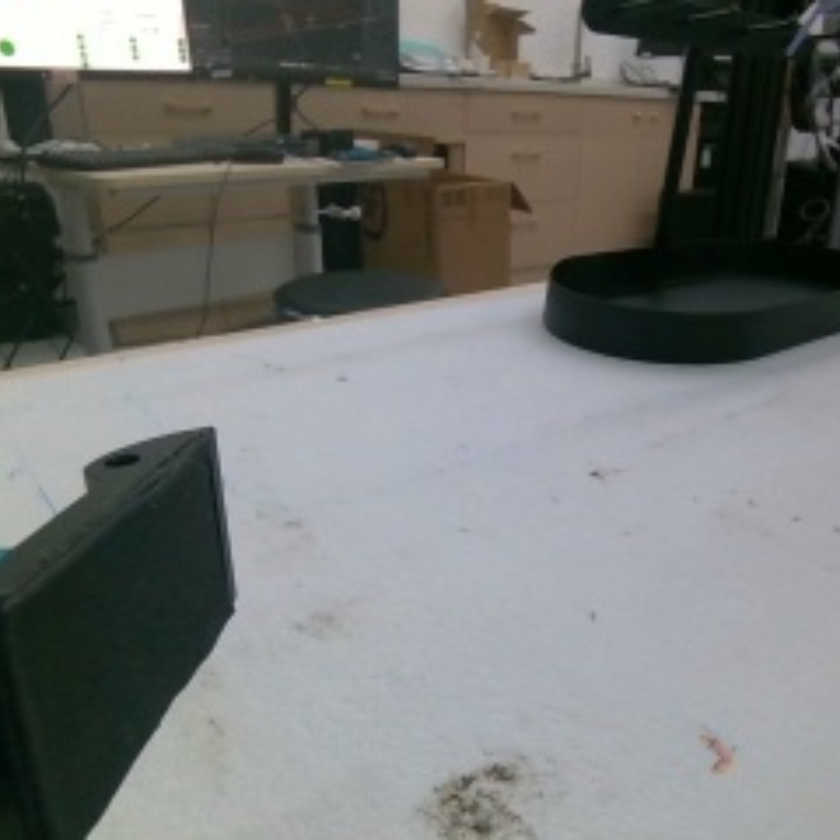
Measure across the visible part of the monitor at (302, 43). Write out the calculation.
True size ~ 48.6 cm
Edge pixels: (190, 43), (397, 43)
Size in pixels = 397 - 190 = 207 px
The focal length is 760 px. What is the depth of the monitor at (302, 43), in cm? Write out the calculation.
Depth = focal length * true size / size in pixels = 760 * 48.6 / 207 = 178.4 cm
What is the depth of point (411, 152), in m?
1.750
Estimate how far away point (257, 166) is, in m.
1.484
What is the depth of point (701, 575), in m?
0.237
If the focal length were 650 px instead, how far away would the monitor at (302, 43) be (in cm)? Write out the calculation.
Depth = focal length * true size / size in pixels = 650 * 48.6 / 207 = 152.6 cm
